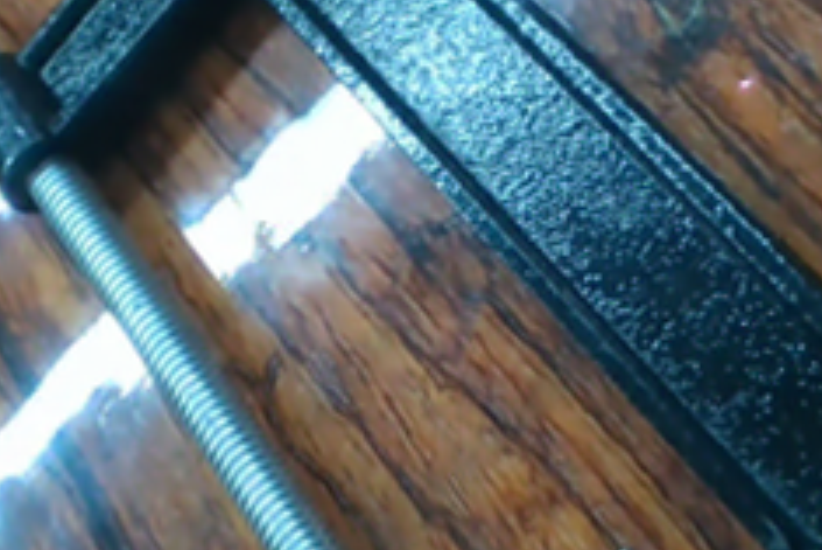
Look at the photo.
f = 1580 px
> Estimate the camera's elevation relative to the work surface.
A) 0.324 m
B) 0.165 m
A)
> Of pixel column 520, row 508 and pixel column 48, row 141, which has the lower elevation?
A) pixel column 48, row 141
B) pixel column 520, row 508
B)
